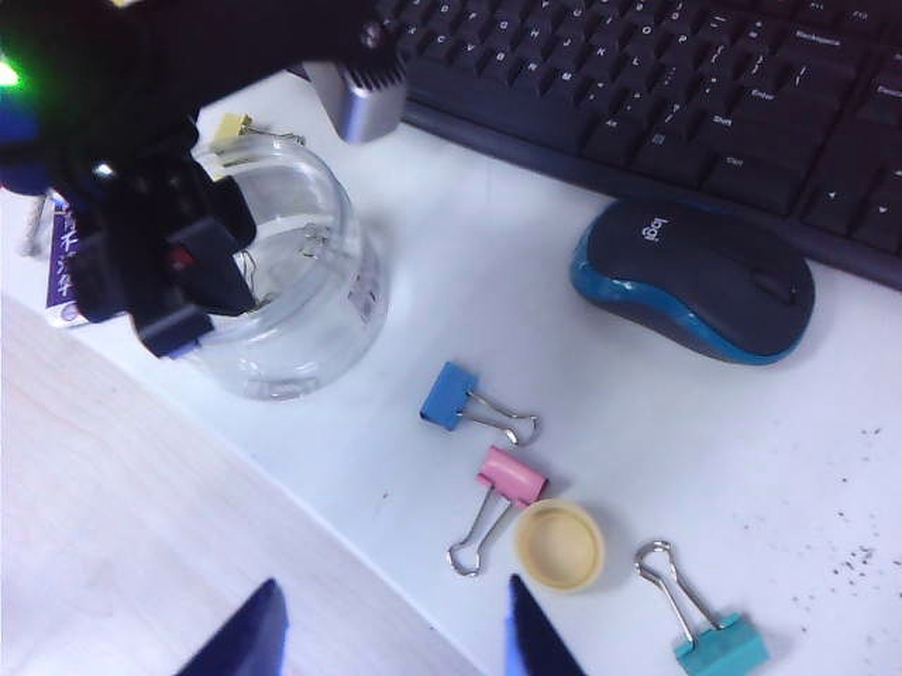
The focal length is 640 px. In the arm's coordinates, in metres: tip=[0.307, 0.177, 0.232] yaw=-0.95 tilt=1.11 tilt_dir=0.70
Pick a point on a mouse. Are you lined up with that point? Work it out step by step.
Mouse: at (706, 278)
Where the gripper would land, going straight down: (504, 671)
Offset right in the image ≈ 0.085 m
Offset up in the image ≈ 0.134 m
Image right, in the arm's axes = (cos(yaw), sin(yaw)) = (cos(-0.95), sin(-0.95)) = (0.582, -0.813)
Image up, in the arm's axes = (-sin(yaw), cos(yaw)) = (0.813, 0.582)
Move = offset right × image right + offset up × image up = 0.085 × (0.582, -0.813) + 0.134 × (0.813, 0.582) = (0.158, 0.009) m
Target = tip + move = (0.307, 0.177) + (0.158, 0.009) = (0.465, 0.186) m
Distance to move = √(0.158² + 0.009²) = 0.158 m
Lined up (within 0.02 m)? 0.158 ≥ 0.02, so no
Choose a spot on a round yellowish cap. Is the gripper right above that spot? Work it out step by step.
Round yellowish cap: at (558, 538)
Where the gripper would land, going straight down: (504, 671)
Offset right in the image ≈ 0.022 m
Offset up in the image ≈ 0.045 m
Image right, in the arm's axes = (cos(yaw), sin(yaw)) = (cos(-0.95), sin(-0.95)) = (0.582, -0.813)
Image up, in the arm's axes = (-sin(yaw), cos(yaw)) = (0.813, 0.582)
Move = offset right × image right + offset up × image up = 0.022 × (0.582, -0.813) + 0.045 × (0.813, 0.582) = (0.049, 0.008) m
Target = tip + move = (0.307, 0.177) + (0.049, 0.008) = (0.356, 0.185) m
Distance to move = √(0.049² + 0.008²) = 0.050 m
Lined up (within 0.02 m)? 0.050 ≥ 0.02, so no
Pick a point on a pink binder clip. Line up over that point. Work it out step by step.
Pink binder clip: at (505, 475)
Where the gripper would land, going straight down: (504, 671)
Offset right in the image ≈ 0.002 m
Offset up in the image ≈ 0.067 m
Image right, in the arm's axes = (cos(yaw), sin(yaw)) = (cos(-0.95), sin(-0.95)) = (0.582, -0.813)
Image up, in the arm's axes = (-sin(yaw), cos(yaw)) = (0.813, 0.582)
Move = offset right × image right + offset up × image up = 0.002 × (0.582, -0.813) + 0.067 × (0.813, 0.582) = (0.056, 0.037) m
Target = tip + move = (0.307, 0.177) + (0.056, 0.037) = (0.363, 0.214) m
Distance to move = √(0.056² + 0.037²) = 0.067 m
Lined up before the move (within 0.02 m)? 0.067 ≥ 0.02, so no
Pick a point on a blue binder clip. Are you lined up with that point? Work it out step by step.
Blue binder clip: at (453, 390)
Where the gripper would land, going straight down: (504, 671)
Offset right in the image ≈ -0.019 m
Offset up in the image ≈ 0.104 m
Image right, in the arm's axes = (cos(yaw), sin(yaw)) = (cos(-0.95), sin(-0.95)) = (0.582, -0.813)
Image up, in the arm's axes = (-sin(yaw), cos(yaw)) = (0.813, 0.582)
Move = offset right × image right + offset up × image up = -0.019 × (0.582, -0.813) + 0.104 × (0.813, 0.582) = (0.073, 0.076) m
Target = tip + move = (0.307, 0.177) + (0.073, 0.076) = (0.380, 0.253) m
Distance to move = √(0.073² + 0.076²) = 0.105 m
Lined up (within 0.02 m)? 0.105 ≥ 0.02, so no
